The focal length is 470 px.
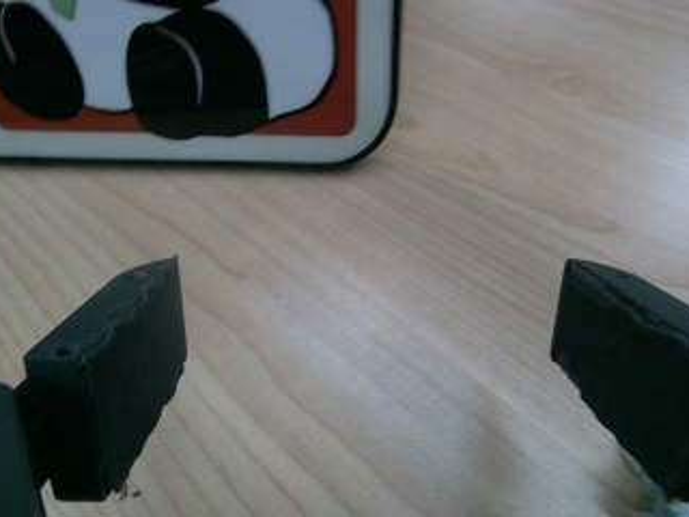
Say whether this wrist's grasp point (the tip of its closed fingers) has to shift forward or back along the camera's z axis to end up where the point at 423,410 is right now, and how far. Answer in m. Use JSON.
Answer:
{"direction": "forward", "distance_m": 0.021}

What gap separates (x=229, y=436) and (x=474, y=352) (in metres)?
0.076

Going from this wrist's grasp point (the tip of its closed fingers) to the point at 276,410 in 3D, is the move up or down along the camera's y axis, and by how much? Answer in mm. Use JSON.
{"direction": "down", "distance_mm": 38}

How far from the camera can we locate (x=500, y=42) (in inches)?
8.51

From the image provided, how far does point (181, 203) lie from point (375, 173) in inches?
2.98

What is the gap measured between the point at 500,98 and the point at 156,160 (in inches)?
5.75

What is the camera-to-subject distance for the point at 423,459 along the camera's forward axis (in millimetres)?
127

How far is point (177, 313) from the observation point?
9.0cm

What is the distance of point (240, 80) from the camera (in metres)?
0.160

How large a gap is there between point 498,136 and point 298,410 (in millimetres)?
129

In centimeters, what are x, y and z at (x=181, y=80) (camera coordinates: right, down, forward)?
(-5.7, -6.2, 16.2)

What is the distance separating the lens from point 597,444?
126mm

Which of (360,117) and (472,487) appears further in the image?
(360,117)

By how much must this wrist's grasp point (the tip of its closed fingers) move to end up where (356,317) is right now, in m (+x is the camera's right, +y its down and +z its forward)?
(-0.002, 0.012, 0.037)

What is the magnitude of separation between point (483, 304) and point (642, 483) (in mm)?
61

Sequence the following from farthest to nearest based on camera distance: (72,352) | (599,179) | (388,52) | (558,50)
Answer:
(558,50) → (599,179) → (388,52) → (72,352)

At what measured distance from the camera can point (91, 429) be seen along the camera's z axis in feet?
0.204

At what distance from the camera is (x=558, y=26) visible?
21.9 cm

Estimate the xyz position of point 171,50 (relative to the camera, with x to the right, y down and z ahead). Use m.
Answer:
(-0.058, -0.070, 0.155)

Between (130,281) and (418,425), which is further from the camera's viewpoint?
(418,425)

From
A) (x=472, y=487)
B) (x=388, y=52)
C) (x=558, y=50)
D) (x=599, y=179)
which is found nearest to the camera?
(x=472, y=487)

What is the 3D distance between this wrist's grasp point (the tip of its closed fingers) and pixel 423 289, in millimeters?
46

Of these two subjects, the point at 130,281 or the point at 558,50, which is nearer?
the point at 130,281

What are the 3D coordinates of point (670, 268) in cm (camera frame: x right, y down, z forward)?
(10.4, 0.3, 15.2)

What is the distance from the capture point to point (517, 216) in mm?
166

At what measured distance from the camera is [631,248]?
15.6cm

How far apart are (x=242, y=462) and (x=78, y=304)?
0.081 meters
